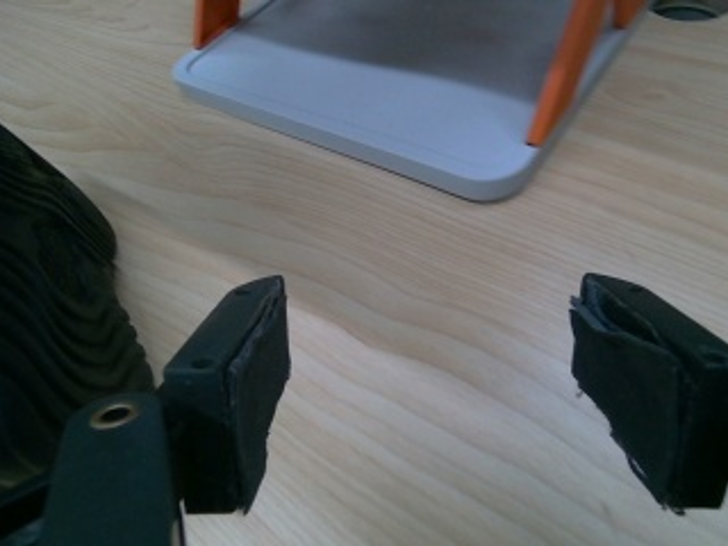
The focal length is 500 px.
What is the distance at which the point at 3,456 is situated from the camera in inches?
5.37

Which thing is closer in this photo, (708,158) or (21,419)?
(21,419)

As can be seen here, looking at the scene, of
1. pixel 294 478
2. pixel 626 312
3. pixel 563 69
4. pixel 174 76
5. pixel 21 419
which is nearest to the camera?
pixel 626 312

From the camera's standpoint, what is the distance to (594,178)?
0.720 feet

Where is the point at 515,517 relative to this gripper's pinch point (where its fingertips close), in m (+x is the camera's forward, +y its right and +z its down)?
(0.037, 0.032, 0.069)

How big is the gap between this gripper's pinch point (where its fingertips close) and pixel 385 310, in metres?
0.090

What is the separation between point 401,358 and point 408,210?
7.5 centimetres

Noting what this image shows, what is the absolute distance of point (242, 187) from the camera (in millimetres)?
261

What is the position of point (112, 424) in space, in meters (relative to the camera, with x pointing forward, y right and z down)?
(0.065, -0.032, 0.019)

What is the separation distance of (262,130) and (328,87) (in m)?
0.045

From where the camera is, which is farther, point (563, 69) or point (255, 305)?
point (563, 69)

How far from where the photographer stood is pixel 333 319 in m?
0.203

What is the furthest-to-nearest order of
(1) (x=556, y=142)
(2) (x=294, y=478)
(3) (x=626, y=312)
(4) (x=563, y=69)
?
(1) (x=556, y=142), (4) (x=563, y=69), (2) (x=294, y=478), (3) (x=626, y=312)

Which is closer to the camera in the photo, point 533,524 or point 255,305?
point 255,305

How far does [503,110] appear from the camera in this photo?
23.9 centimetres

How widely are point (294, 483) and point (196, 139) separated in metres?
0.206

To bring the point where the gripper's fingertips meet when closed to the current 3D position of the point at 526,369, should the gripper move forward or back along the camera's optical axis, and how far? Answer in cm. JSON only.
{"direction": "forward", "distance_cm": 6.3}

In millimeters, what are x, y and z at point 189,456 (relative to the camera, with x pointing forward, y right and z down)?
(71, -25, 26)

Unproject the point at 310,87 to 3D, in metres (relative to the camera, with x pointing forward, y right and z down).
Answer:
(0.285, -0.030, -0.106)

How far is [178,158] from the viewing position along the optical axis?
0.285 meters

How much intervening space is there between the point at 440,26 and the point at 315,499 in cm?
26.9

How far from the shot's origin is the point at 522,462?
15.8cm

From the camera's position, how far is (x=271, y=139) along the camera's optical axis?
0.915ft

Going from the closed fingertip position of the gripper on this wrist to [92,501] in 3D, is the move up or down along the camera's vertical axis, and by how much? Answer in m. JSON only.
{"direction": "down", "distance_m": 0.017}

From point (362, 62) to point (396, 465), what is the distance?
225mm

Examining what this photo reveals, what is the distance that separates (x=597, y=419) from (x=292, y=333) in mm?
117

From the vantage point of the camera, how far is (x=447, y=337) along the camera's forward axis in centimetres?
18.9
